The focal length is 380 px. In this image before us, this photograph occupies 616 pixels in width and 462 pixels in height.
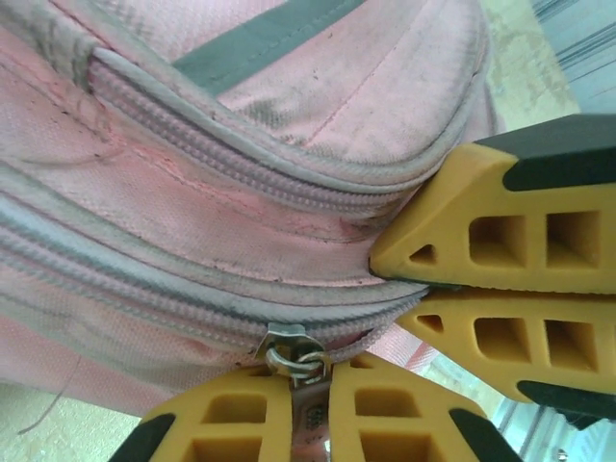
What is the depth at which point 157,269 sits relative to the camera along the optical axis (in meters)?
0.073

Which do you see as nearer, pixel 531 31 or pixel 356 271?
pixel 356 271

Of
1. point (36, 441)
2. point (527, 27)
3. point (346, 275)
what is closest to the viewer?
point (346, 275)

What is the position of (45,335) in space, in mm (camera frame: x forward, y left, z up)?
(76, 53, -21)

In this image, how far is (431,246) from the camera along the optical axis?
7.5 centimetres

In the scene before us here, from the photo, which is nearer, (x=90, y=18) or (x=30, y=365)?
(x=90, y=18)

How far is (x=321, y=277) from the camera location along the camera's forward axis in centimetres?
7.9

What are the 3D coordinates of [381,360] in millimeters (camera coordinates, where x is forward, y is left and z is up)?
(81, -17, -28)

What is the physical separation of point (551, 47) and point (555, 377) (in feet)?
2.024

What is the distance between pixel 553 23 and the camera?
51.1 centimetres

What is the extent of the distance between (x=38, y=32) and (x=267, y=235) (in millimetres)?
51

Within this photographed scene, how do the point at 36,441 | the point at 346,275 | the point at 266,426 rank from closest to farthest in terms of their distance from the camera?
the point at 266,426
the point at 346,275
the point at 36,441

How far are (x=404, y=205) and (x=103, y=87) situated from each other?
6.3 centimetres

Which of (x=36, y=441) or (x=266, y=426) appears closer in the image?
(x=266, y=426)

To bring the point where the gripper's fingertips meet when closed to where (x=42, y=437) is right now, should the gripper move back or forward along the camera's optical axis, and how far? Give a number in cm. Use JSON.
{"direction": "forward", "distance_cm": 4.6}

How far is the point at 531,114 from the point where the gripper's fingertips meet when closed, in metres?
0.446

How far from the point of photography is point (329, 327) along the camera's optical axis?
2.98 inches

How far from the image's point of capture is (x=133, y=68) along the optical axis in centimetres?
6.2

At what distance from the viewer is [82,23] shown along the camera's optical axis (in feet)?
0.197

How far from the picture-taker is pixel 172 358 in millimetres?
78

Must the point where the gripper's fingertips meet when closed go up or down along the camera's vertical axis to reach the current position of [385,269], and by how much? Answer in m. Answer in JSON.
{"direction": "up", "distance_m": 0.026}

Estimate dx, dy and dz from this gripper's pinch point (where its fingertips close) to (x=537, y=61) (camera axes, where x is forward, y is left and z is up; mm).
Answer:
(365, -284, 243)

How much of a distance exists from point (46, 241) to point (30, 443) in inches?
4.55

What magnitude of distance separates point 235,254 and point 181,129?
26 millimetres

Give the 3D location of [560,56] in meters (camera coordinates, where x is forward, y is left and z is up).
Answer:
(0.522, -0.358, 0.244)

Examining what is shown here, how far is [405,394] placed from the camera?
6.9 centimetres
